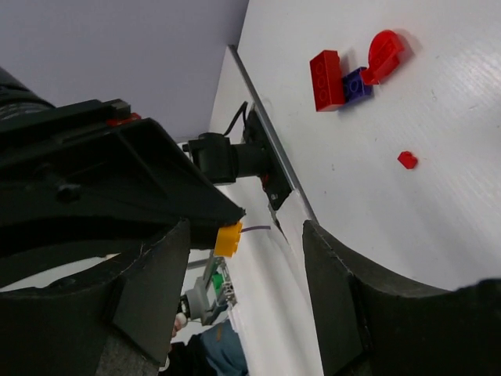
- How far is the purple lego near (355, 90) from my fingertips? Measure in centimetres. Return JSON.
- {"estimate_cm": 25.2}
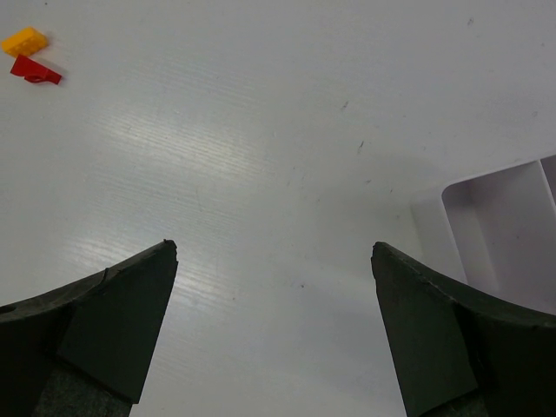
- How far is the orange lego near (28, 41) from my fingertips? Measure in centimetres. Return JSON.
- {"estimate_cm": 31.1}
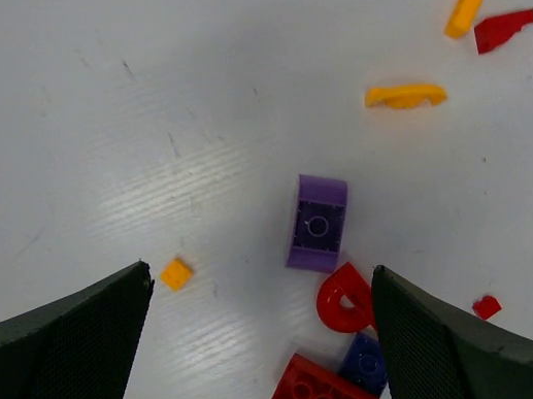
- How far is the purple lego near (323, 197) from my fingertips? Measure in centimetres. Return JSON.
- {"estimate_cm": 11.6}
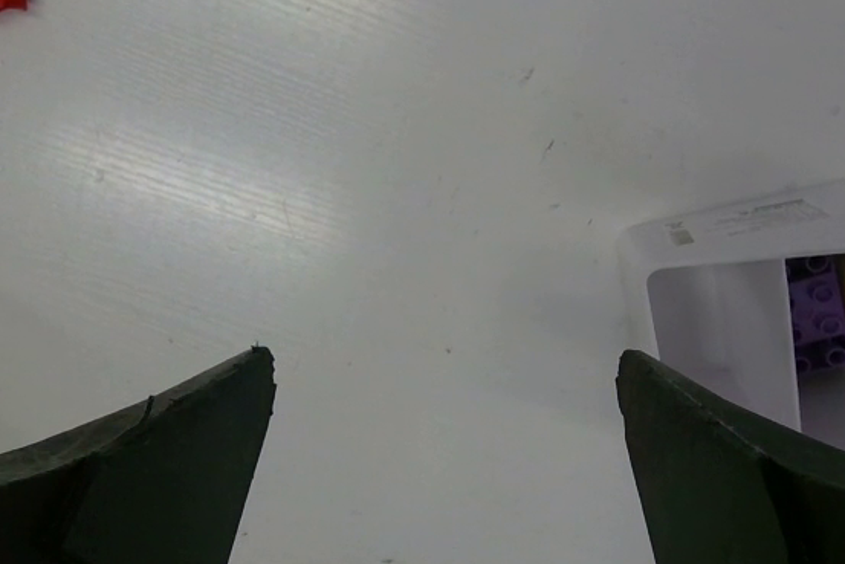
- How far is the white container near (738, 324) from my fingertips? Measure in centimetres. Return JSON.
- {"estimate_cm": 19.5}
